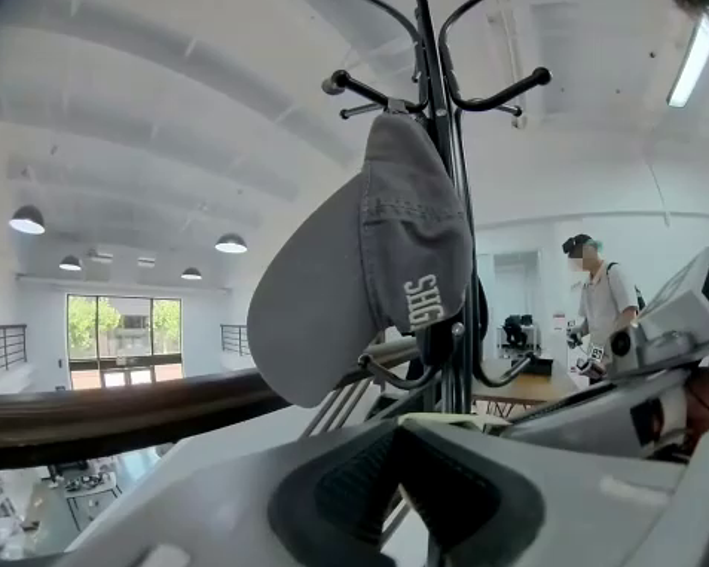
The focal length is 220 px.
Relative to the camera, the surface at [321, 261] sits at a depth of 0.123 m.
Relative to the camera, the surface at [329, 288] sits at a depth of 0.123 m.
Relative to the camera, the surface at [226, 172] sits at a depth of 3.424 m.
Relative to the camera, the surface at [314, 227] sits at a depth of 0.125 m.
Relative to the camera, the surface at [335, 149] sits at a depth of 3.221 m.
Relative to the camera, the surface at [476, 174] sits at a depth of 2.356 m.
